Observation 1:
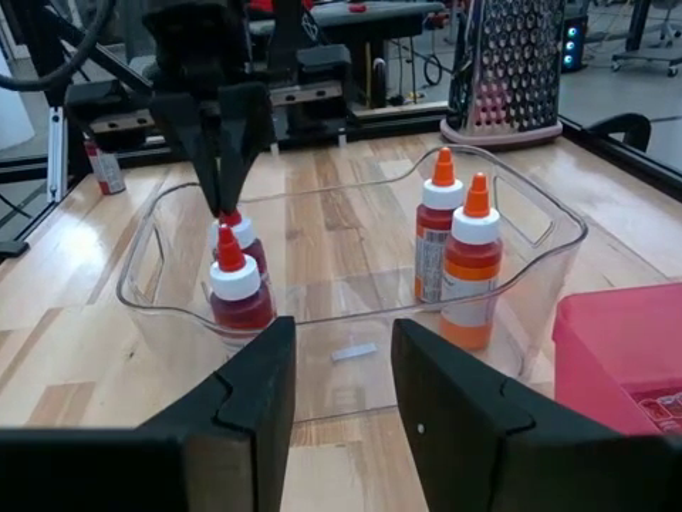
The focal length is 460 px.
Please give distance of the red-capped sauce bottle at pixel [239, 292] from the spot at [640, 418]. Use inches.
7.6 inches
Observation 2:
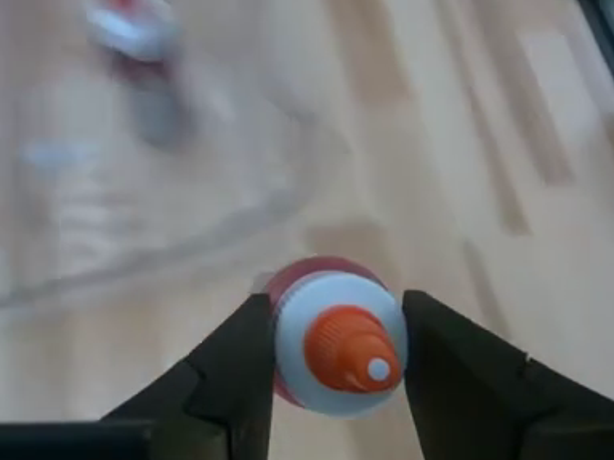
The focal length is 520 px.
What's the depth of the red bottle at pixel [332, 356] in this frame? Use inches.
3.4 inches
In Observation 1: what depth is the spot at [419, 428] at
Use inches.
3.4 inches
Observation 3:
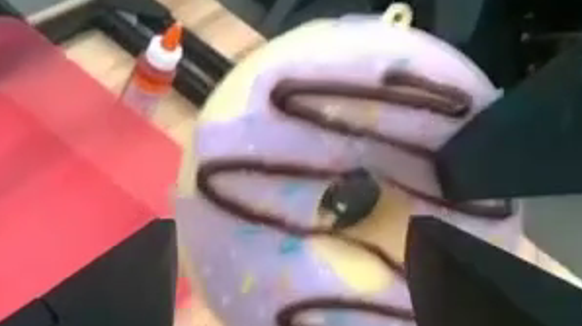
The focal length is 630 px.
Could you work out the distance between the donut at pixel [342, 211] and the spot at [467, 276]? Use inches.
2.4 inches
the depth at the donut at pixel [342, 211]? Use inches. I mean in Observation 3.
5.7 inches
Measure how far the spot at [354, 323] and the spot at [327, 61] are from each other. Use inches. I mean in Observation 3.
2.4 inches
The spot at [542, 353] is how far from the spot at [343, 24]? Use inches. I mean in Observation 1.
39.0 inches
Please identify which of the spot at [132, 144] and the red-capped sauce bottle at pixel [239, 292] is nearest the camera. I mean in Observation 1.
the red-capped sauce bottle at pixel [239, 292]
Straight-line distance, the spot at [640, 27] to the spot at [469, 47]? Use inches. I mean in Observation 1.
212.0 inches
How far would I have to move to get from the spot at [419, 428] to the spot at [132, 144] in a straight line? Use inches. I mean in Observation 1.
12.3 inches
